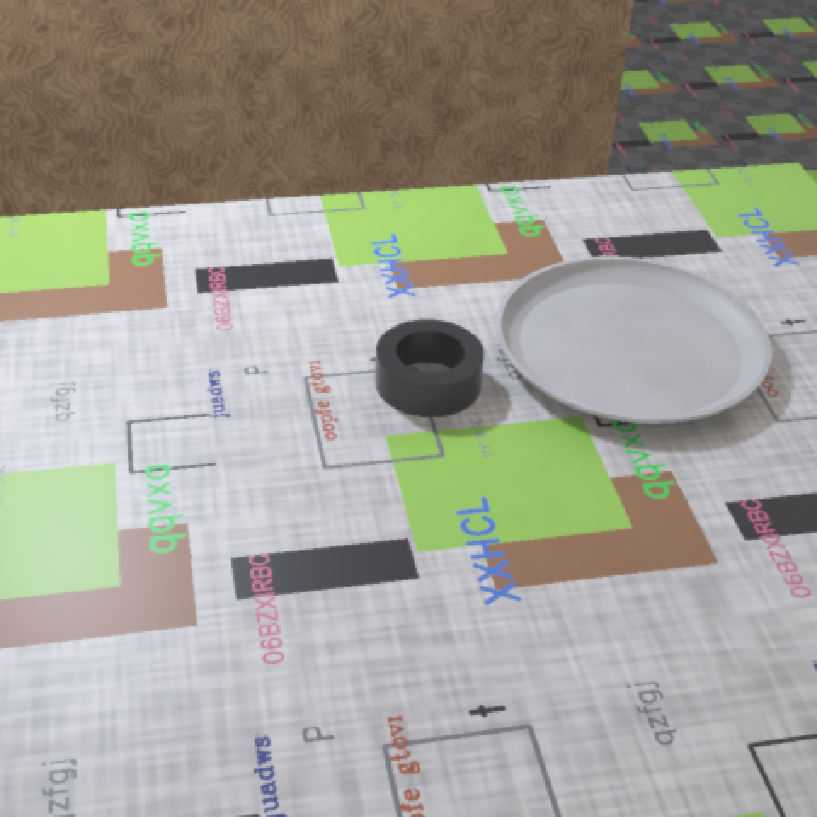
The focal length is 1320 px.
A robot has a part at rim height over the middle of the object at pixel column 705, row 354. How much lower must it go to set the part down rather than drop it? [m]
roughly 0.009 m

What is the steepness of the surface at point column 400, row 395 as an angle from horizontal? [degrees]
roughly 90 degrees

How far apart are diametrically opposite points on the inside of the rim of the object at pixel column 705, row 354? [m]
roughly 0.128 m

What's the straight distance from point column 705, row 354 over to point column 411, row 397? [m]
roughly 0.152 m

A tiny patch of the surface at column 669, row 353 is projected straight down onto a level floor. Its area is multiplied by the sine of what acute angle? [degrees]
roughly 90 degrees

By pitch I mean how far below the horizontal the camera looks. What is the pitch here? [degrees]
roughly 40 degrees

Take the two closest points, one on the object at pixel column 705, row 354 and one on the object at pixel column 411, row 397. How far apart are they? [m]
roughly 0.012 m

